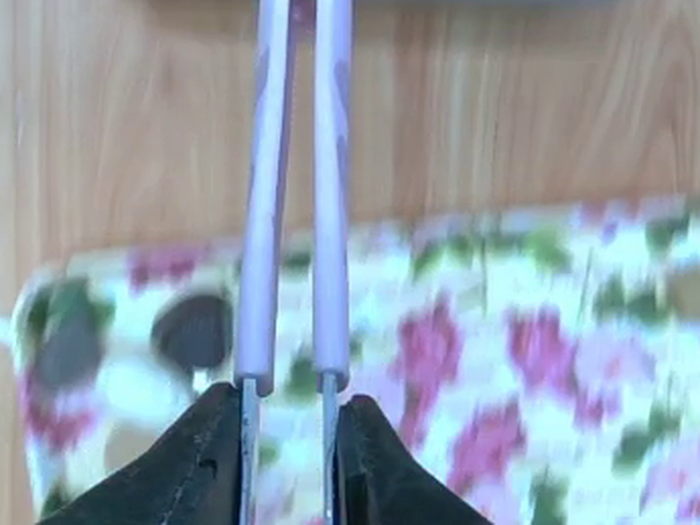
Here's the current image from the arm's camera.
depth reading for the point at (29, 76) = 31.0cm
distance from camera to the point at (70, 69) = 31.3cm
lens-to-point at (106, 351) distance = 32.7cm
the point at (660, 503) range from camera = 38.8cm
